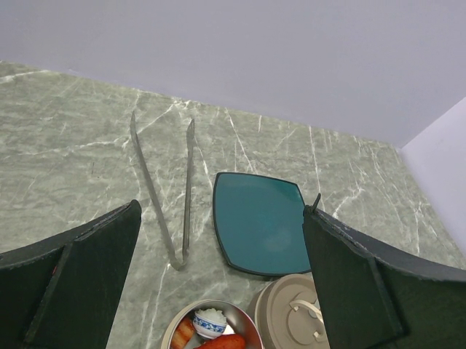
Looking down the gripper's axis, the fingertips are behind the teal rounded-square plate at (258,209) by 7.4 in.
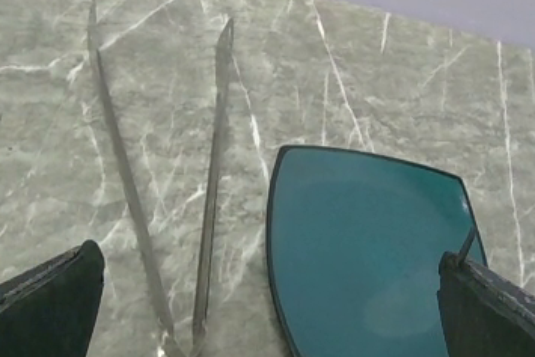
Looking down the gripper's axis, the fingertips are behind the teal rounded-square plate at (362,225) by 7.4 in.
